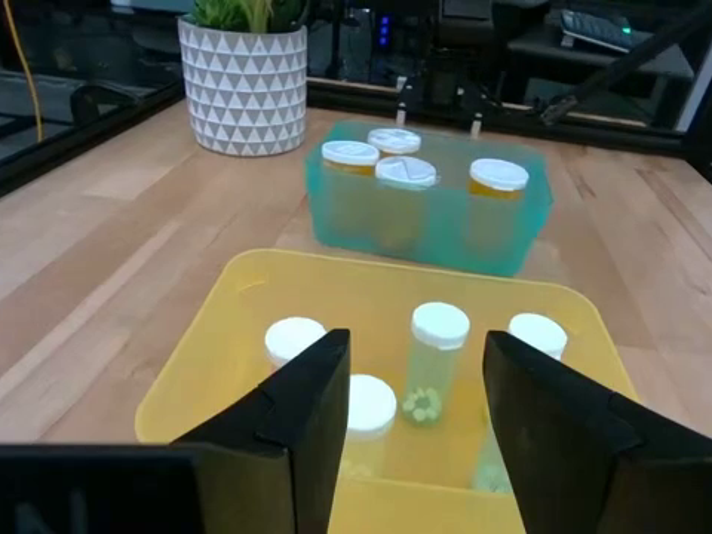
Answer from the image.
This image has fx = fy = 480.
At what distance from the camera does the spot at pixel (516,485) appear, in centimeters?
The depth is 8.7 cm.

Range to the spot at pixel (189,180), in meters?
0.479 m.

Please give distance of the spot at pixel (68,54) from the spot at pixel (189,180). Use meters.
Just about 3.414 m.

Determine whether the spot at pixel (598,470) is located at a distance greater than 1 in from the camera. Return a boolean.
true

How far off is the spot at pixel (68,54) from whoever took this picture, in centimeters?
Maybe 315.6 cm.

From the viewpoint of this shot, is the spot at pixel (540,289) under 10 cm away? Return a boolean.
false

